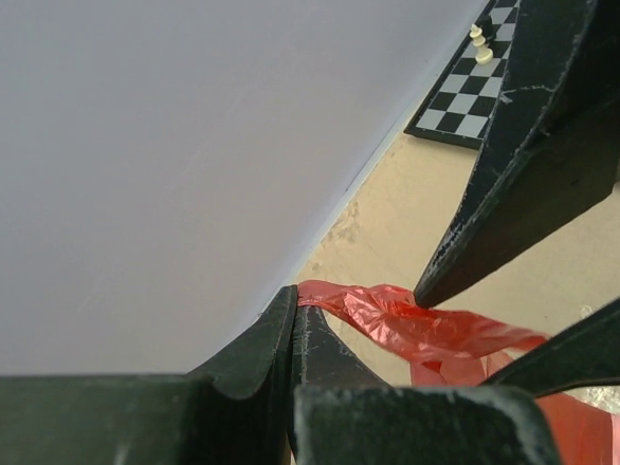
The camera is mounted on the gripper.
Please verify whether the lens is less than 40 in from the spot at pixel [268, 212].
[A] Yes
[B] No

A

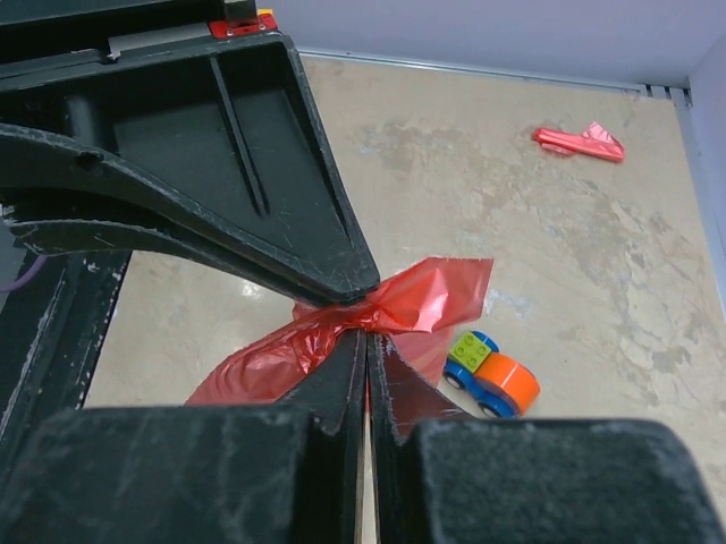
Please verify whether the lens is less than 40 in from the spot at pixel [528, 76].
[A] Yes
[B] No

A

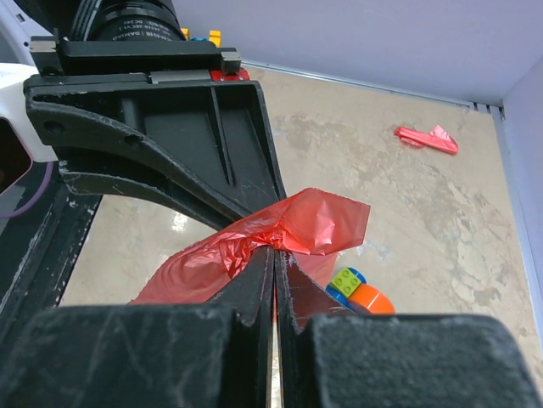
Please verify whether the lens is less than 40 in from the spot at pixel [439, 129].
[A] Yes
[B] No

A

